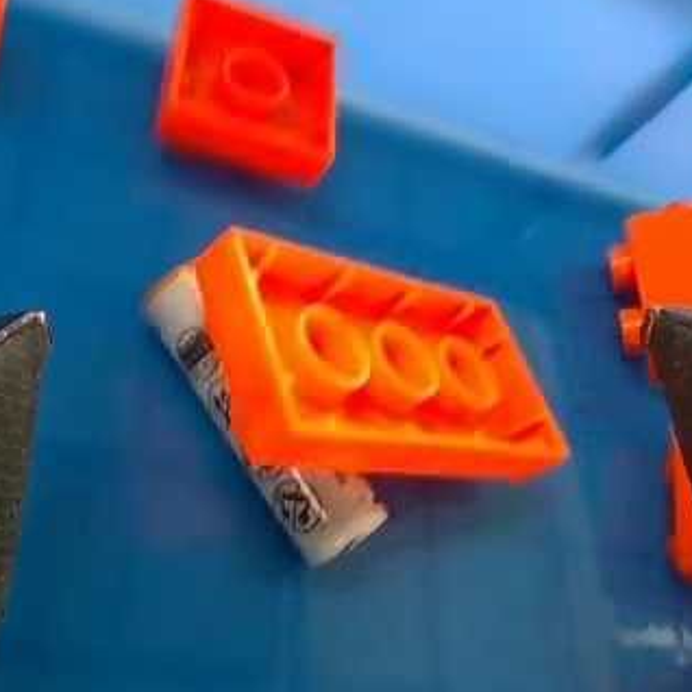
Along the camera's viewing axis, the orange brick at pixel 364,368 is 0.14 m out.
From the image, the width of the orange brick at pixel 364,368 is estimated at 0.04 m.
